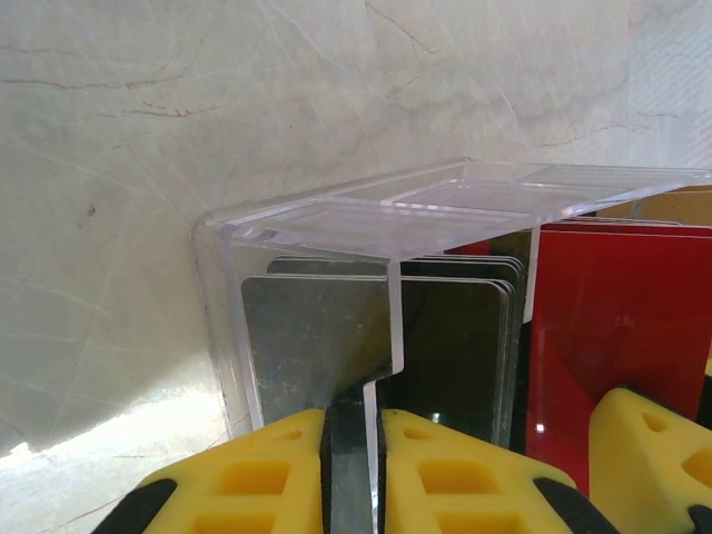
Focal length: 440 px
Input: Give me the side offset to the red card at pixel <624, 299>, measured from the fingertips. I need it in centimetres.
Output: Right: 6.2 centimetres.
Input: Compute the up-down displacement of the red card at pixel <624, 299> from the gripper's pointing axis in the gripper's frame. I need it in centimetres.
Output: Up: 2.3 centimetres.
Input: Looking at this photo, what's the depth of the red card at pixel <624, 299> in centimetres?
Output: 9.8 centimetres.
